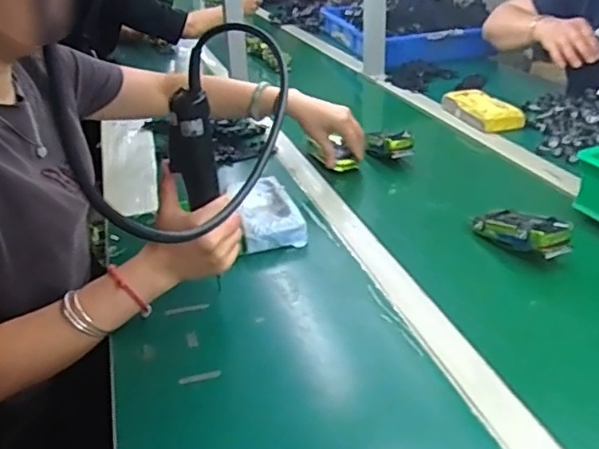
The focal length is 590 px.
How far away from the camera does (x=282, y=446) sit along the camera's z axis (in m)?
0.506

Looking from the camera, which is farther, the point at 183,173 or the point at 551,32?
the point at 551,32

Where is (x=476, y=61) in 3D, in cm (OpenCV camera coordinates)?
(44.8, -41.6, 153.2)

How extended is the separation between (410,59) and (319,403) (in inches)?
44.27

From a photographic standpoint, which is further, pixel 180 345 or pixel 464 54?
pixel 464 54

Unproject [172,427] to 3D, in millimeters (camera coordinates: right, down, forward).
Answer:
(-111, 176, 515)

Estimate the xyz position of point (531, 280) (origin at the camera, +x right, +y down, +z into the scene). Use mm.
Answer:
(275, 66, 728)

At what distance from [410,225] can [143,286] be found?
15.73 inches

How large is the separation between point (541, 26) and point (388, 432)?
0.964m

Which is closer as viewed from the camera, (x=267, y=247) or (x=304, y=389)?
(x=304, y=389)

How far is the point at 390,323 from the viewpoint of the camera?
2.035 feet

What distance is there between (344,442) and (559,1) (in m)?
1.129

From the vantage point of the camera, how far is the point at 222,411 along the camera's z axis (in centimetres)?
53.6

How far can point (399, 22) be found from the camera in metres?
1.530

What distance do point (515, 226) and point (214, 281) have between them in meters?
0.359

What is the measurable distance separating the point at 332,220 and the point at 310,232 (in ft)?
0.154

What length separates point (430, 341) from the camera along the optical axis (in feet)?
1.972

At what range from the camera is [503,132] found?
1.097m

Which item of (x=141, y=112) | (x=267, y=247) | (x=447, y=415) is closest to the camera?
(x=447, y=415)

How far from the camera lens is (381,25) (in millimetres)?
1406

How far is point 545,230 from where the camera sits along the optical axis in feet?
2.262

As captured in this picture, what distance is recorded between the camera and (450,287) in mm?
710

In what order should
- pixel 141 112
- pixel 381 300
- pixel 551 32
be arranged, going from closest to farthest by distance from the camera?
pixel 381 300 < pixel 141 112 < pixel 551 32
